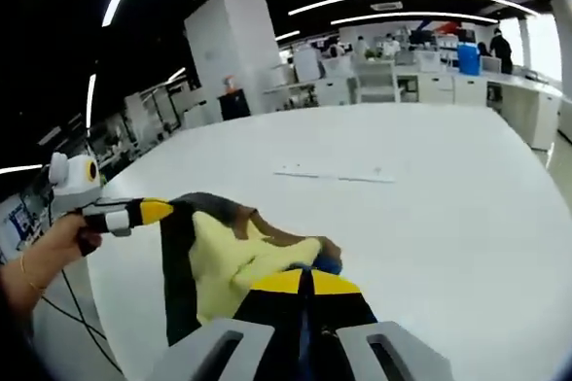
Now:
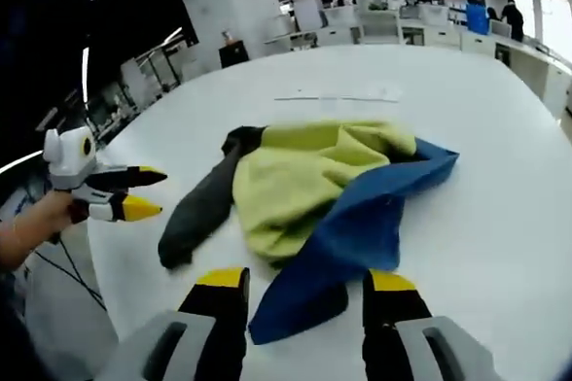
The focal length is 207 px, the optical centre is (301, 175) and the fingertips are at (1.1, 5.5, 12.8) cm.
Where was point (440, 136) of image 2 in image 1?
[433, 220]
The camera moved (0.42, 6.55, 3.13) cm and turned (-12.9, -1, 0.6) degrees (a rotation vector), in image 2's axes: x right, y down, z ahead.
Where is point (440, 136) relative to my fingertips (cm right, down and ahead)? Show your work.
Match in image 1: (433, 220)
Lens distortion: too large to triangulate
Estimated depth: about 25.1 cm
Right of the camera: about 20.3 cm
Down from the camera: about -5.7 cm
Offset = (right, down, depth) - fingertips = (20.3, -5.7, 25.1) - (1.1, 5.5, 12.8) = (19.2, -11.2, 12.3) cm
Between the fingers? no
